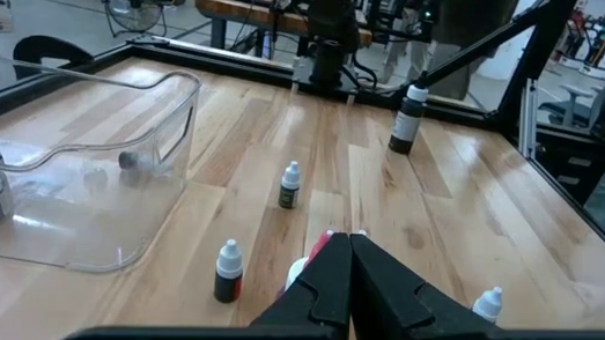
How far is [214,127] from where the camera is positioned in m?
0.51

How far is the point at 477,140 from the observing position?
2.169 ft

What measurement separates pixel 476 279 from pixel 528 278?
0.192 ft

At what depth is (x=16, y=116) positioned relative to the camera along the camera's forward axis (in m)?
0.45

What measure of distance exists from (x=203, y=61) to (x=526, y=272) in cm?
63.2

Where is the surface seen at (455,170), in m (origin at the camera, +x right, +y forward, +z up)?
(0.220, 0.530, -0.001)

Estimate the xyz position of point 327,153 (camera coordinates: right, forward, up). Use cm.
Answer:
(3.5, 50.7, 2.2)

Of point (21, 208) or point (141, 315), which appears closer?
point (141, 315)

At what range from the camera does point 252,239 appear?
325mm

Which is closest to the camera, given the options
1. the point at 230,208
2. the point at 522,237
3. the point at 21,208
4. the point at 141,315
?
the point at 141,315

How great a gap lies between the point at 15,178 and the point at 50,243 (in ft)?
0.21

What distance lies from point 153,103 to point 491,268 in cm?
48.0

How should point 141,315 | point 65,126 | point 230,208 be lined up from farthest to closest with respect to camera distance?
point 65,126, point 230,208, point 141,315

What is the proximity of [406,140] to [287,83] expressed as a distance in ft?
0.95

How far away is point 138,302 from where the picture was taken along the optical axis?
24.9 centimetres

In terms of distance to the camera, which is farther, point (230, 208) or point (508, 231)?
point (508, 231)

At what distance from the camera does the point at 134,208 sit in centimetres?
28.8

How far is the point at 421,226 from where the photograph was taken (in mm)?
390

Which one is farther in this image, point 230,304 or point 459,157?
point 459,157

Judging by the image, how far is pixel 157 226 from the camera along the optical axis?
1.052ft

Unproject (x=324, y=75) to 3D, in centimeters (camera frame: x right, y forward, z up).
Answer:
(4.2, 70.6, 17.5)

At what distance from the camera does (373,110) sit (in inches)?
27.91

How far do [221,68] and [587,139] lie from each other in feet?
2.33
